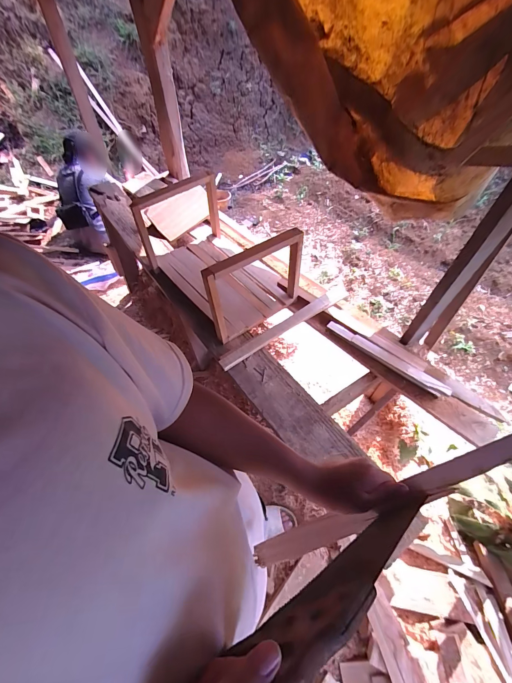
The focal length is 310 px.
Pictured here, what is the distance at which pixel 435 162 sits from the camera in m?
0.700

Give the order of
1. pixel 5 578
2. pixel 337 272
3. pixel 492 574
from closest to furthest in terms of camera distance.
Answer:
pixel 5 578 < pixel 492 574 < pixel 337 272

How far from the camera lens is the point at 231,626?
30.9 cm

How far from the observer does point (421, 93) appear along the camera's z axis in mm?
752

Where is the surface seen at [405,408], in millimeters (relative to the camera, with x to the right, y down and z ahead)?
(624, 280, 1270)

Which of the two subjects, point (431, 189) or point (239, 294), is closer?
point (431, 189)

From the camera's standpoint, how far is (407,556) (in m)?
1.151

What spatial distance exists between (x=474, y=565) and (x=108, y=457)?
1.403 metres

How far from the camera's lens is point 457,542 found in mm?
1124

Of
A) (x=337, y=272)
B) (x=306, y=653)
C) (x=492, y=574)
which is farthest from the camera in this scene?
(x=337, y=272)

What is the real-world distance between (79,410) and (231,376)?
77.4 centimetres

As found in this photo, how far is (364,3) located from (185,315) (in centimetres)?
101.8

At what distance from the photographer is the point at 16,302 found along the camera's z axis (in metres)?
0.188

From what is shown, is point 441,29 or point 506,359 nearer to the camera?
point 441,29

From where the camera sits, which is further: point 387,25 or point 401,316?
point 401,316

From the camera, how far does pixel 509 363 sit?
2.192 m

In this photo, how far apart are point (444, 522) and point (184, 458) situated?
1.265 metres

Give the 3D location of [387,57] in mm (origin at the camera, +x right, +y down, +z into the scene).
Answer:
(366, -788, 847)

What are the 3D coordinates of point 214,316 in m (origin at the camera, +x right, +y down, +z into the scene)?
(-0.135, -0.081, 0.982)

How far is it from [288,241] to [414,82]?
0.480 m

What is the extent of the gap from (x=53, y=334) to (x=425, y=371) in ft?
3.207

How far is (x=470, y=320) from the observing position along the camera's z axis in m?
2.335

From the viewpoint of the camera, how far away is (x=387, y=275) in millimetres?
2615
